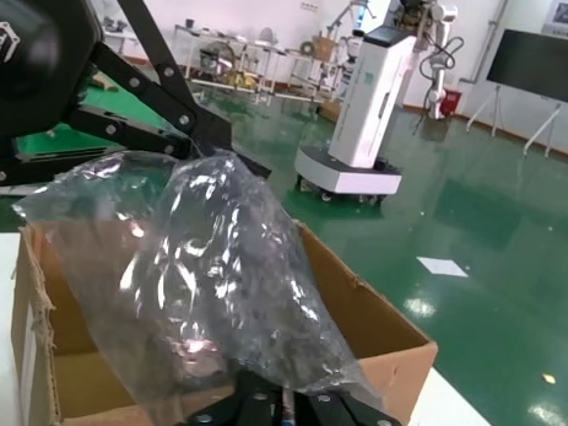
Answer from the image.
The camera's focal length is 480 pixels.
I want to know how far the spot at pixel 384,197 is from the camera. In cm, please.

356.2 cm

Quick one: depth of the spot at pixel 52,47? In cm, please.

18.8 cm

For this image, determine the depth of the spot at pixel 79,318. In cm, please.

50.4 cm

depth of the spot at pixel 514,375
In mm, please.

1968 mm

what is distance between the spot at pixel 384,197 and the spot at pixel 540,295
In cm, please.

122.4 cm

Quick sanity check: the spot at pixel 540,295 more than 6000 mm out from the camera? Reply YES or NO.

NO

